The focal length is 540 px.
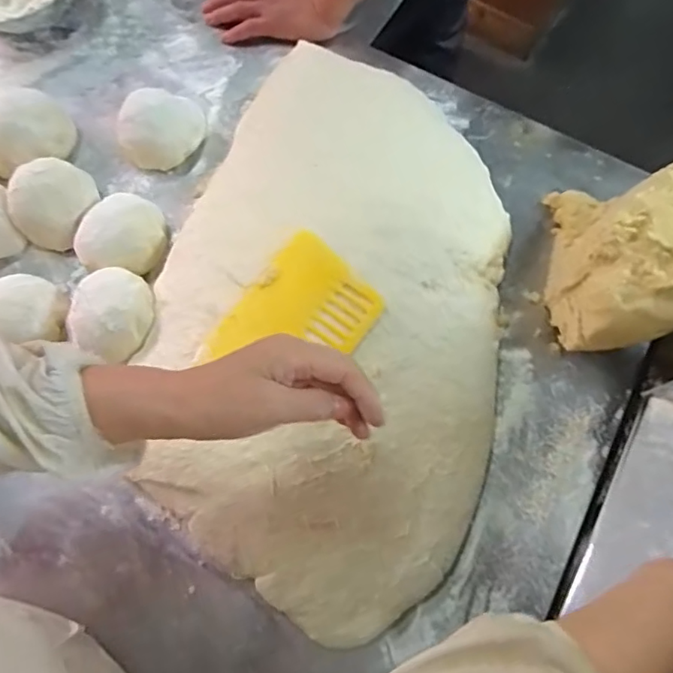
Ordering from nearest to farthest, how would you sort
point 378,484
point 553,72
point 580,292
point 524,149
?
point 378,484, point 580,292, point 524,149, point 553,72

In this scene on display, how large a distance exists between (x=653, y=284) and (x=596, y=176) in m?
0.225

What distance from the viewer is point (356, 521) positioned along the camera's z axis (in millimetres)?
482

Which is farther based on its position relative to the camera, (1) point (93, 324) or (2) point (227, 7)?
(2) point (227, 7)

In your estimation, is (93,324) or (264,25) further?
(264,25)

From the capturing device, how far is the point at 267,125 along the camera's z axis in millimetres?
635

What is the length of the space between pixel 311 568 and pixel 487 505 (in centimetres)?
18.7

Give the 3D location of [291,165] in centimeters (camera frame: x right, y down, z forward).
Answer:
(-4.8, -18.3, 58.3)

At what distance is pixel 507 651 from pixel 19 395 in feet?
1.034

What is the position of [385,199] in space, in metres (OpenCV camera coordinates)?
(0.051, -0.143, 0.568)

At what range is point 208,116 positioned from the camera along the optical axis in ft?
2.224

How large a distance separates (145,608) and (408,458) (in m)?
0.278

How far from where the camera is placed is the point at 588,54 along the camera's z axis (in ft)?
6.005

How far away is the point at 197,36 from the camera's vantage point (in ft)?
2.370

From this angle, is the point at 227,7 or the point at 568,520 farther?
the point at 227,7

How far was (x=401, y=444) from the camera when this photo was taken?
0.499 meters

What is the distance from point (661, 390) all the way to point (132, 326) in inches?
20.04

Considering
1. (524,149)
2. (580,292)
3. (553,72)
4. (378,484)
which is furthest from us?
(553,72)

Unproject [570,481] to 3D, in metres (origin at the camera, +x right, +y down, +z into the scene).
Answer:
(0.236, 0.146, 0.549)

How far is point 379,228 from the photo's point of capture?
0.555 metres

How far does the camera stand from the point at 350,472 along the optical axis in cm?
48.9

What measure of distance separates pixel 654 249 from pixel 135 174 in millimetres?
565

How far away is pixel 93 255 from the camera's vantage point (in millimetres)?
572
